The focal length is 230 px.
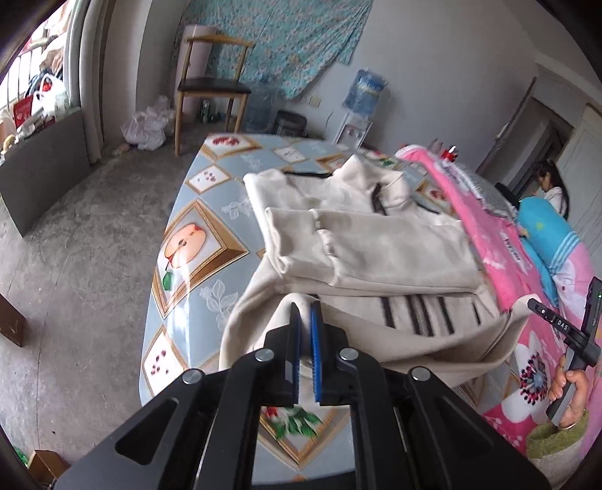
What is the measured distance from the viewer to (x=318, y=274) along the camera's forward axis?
0.26m

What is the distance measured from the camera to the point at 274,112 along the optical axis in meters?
1.61

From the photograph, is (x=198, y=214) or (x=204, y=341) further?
(x=198, y=214)

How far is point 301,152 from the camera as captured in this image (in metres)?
0.52

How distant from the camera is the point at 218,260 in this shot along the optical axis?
26.6 cm

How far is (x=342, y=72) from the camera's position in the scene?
4.873ft

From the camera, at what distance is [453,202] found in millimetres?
639

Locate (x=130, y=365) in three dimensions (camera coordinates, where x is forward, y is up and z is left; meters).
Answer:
(0.487, -0.333, 0.507)

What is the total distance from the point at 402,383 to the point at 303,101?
209.9 cm

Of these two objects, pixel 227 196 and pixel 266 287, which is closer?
pixel 266 287

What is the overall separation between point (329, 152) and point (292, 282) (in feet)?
1.45

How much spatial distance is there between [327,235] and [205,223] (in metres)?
0.17

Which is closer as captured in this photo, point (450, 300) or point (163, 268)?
point (163, 268)

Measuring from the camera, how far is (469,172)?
83.4 cm

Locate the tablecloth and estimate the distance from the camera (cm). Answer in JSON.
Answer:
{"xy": [196, 241], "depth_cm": 27.8}

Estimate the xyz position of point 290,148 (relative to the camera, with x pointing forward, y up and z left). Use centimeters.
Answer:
(51.7, 25.4, 2.6)

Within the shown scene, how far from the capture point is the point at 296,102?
1.68 metres

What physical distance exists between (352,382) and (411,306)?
0.840ft

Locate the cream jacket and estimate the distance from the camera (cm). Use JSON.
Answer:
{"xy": [379, 244], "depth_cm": 34.7}
